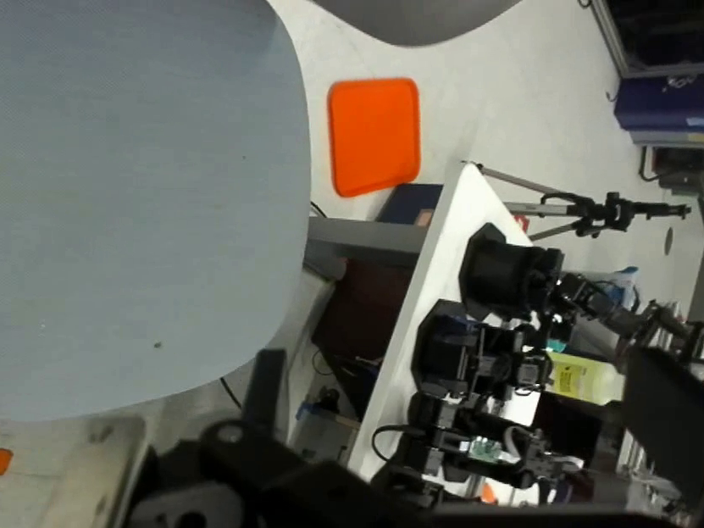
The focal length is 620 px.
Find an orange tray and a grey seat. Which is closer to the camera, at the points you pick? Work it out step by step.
Orange tray: pixel (374, 119), depth ≈ 173.4 cm
Grey seat: pixel (84, 125), depth ≈ 55.2 cm
Depths: 55.2 < 173.4
Answer: grey seat
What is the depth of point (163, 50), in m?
0.593
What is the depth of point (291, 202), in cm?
75.0
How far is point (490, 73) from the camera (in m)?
2.205
